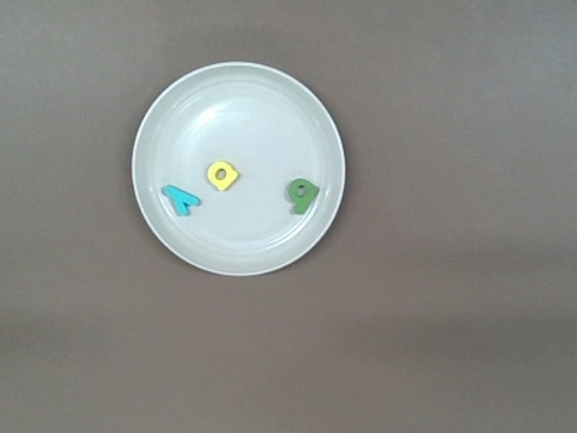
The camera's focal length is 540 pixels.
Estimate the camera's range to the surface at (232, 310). 55.3 centimeters or so.
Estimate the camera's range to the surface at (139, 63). 51.4 centimeters or so.
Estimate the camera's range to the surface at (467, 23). 51.4 centimeters or so.
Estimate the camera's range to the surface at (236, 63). 49.7 centimeters or so.
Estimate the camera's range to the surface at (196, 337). 55.7 centimeters or so.
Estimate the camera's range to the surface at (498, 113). 52.7 centimeters or so.
